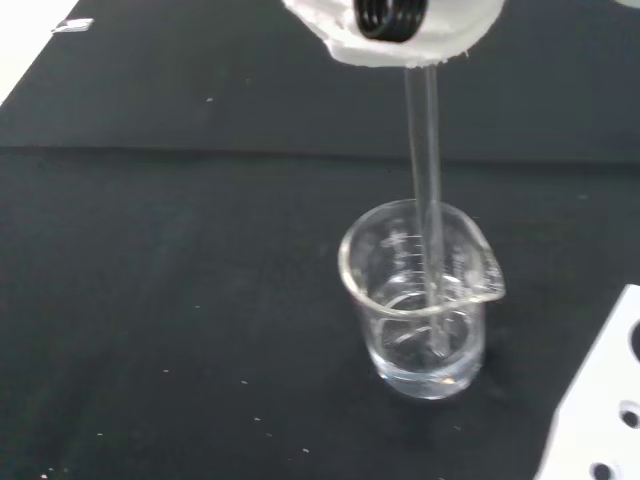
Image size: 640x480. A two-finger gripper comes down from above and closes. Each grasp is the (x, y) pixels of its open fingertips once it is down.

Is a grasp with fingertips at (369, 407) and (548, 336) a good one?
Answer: No

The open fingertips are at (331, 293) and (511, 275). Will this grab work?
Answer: Yes

